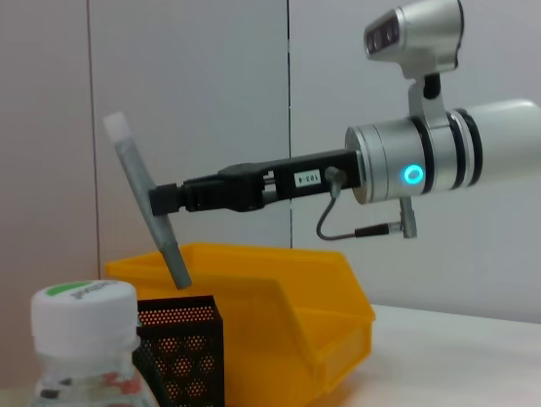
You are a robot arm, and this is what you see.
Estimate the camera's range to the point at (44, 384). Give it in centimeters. 19.0
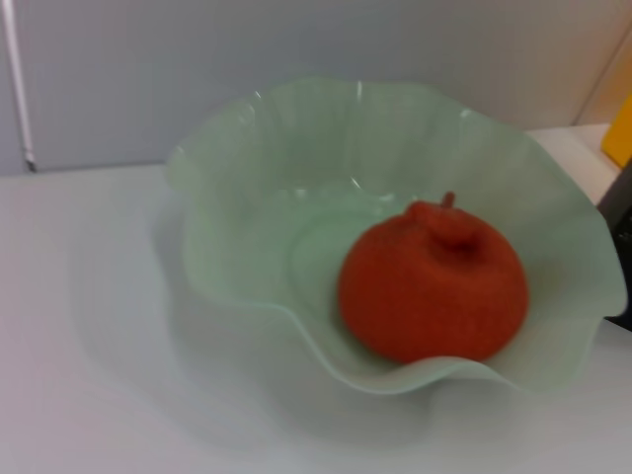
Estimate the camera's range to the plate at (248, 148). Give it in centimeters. 33.4
